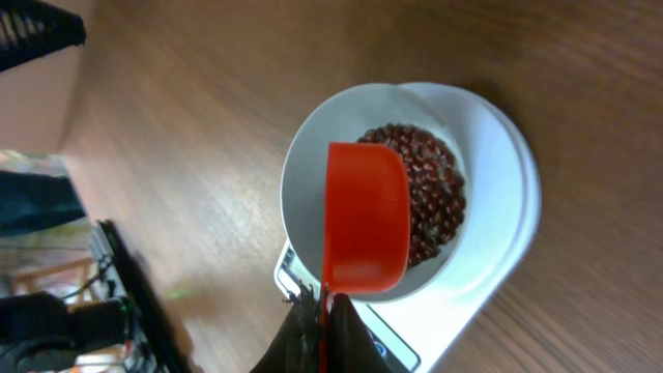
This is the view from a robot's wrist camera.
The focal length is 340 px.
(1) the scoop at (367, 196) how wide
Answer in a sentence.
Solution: The physical width of the scoop at (367, 196) comes out to 2.7 centimetres.
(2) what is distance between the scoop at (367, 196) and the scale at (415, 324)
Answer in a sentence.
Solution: distance from the scoop at (367, 196) to the scale at (415, 324) is roughly 15.8 centimetres
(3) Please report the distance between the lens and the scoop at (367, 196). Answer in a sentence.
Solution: The camera is separated from the scoop at (367, 196) by 10.7 centimetres.
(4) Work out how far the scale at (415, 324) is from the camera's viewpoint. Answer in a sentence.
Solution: Looking through the camera, the scale at (415, 324) is about 22.7 centimetres away.
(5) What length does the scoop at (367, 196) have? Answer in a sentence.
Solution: The span of the scoop at (367, 196) along its longest direction is 5.1 centimetres.
